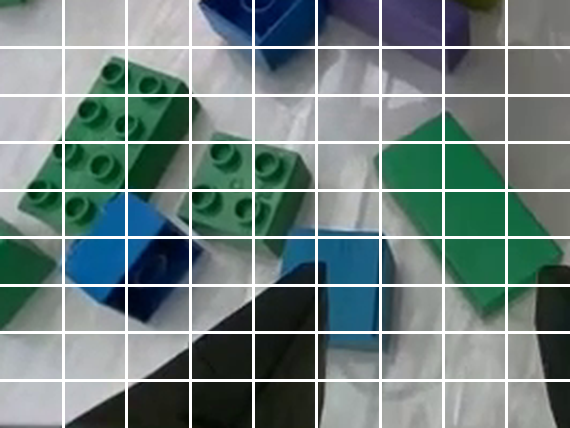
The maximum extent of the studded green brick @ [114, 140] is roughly 0.061 m.
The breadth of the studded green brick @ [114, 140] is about 0.036 m.
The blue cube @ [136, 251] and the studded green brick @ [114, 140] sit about 0.049 m from each other.
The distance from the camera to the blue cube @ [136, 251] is 0.204 m.
